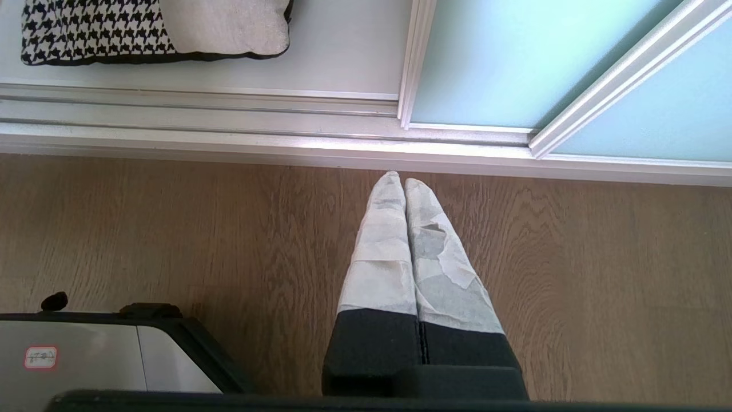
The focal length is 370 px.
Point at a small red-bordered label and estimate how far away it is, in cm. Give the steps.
Location: (42, 355)
Opposite edges: (25, 357), (56, 357)
Size in pixels = 56 − 25 = 31 px
Actual size ≈ 3.2 cm
Distance from the camera = focal length × actual size ÷ size in pixels = 370 × 3.2 ÷ 31 = 38.2 cm
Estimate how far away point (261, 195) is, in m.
0.681
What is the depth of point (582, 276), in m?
0.650
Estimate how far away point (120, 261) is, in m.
0.656
